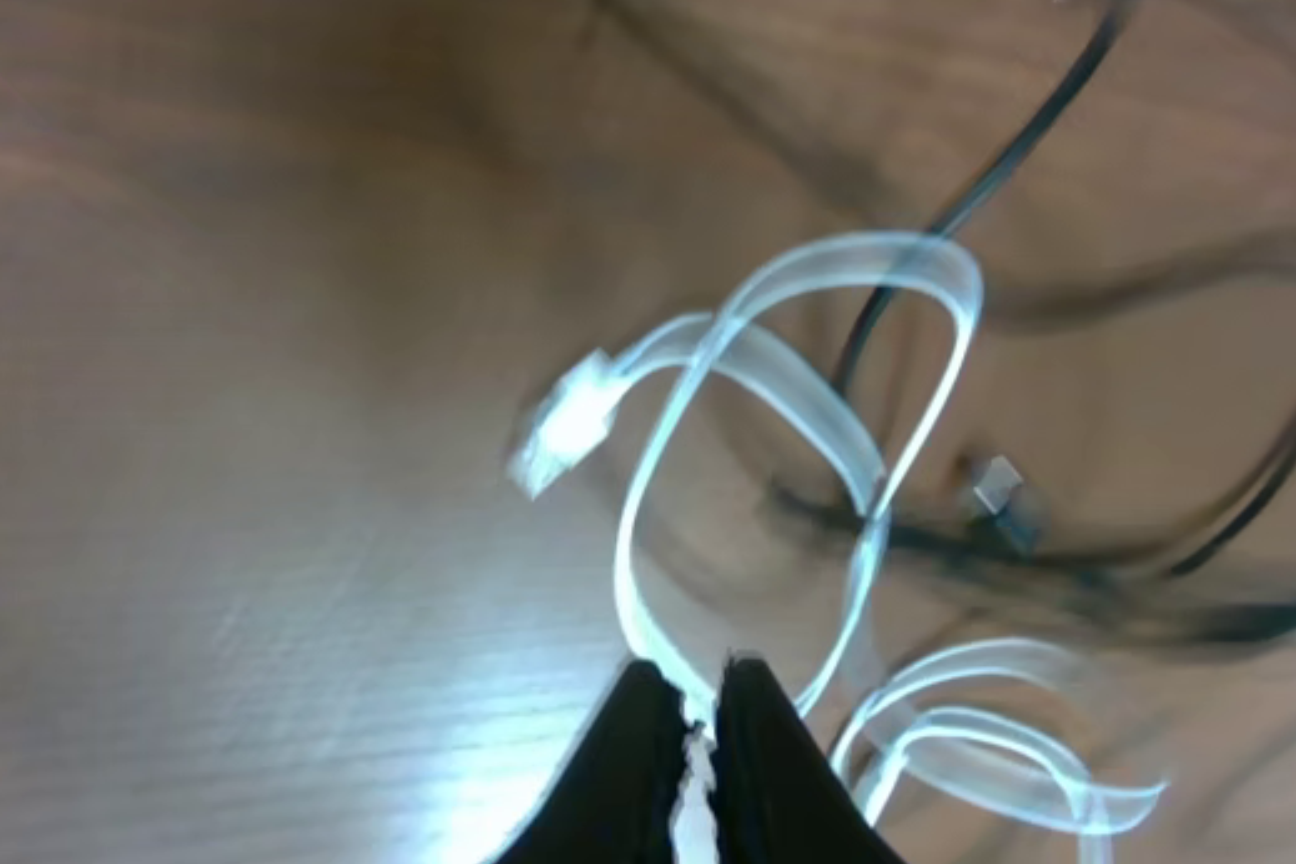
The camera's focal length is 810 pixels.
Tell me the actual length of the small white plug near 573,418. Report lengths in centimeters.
3.7cm

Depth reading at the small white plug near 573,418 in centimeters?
20.8cm

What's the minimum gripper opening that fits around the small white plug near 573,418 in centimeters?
1.7cm

